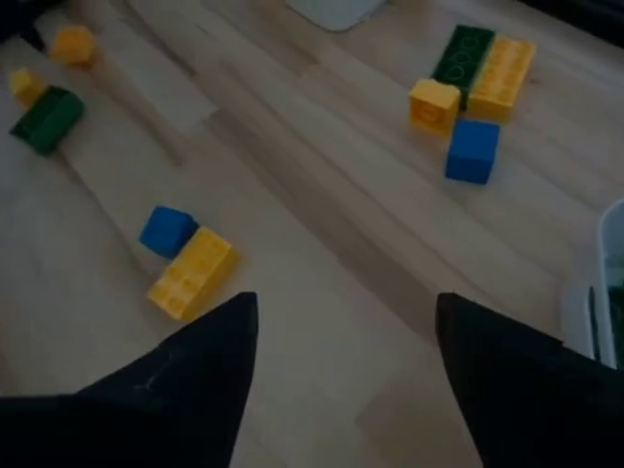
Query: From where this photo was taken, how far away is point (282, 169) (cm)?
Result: Its depth is about 34.1 cm.
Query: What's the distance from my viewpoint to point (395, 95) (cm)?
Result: 35.0 cm.
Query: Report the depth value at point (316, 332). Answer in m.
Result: Maybe 0.281 m.
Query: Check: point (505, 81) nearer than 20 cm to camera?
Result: no
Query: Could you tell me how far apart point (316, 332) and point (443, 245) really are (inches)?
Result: About 4.1 in.
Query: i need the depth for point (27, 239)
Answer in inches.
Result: It's about 14.3 in away.
